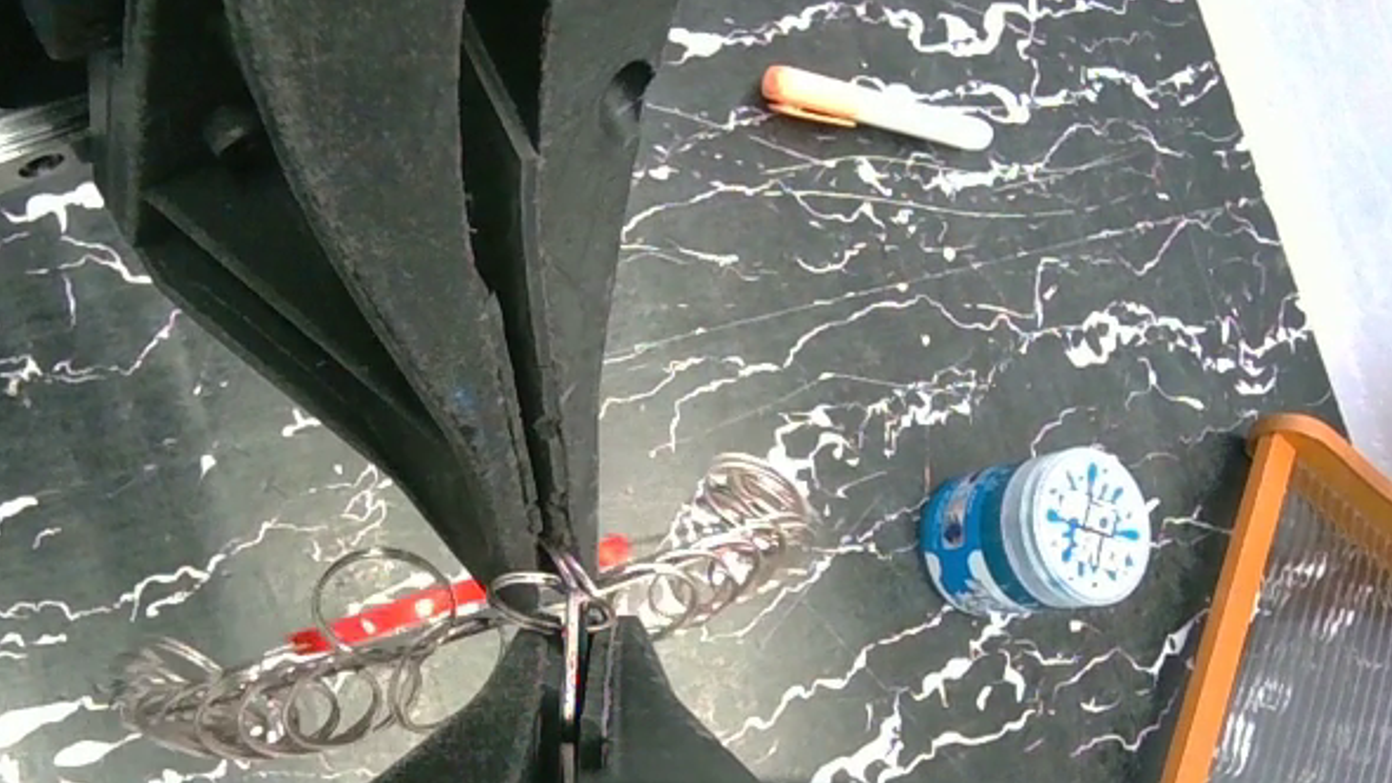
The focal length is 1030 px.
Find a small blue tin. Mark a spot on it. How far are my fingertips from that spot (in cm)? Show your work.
Where the fingertips would meet: pixel (584, 636), depth ≈ 14.9 cm
Small blue tin: pixel (1036, 527), depth ≈ 39.5 cm
Forward = object depth − fingertip depth = 39.5 − 14.9 = 24.6 cm
Right of the fingertips ≈ 16.2 cm
Down from the fingertips ≈ -1.3 cm
Straight-line distance = √(forward² + right² + down²) = √(24.6² + 16.2² + (-1.3)²) = 29.5 cm
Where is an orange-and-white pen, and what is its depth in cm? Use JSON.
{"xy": [815, 97], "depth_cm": 44.7}
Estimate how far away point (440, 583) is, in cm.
36.2
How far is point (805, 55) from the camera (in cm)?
47.2
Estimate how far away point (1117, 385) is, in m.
0.52
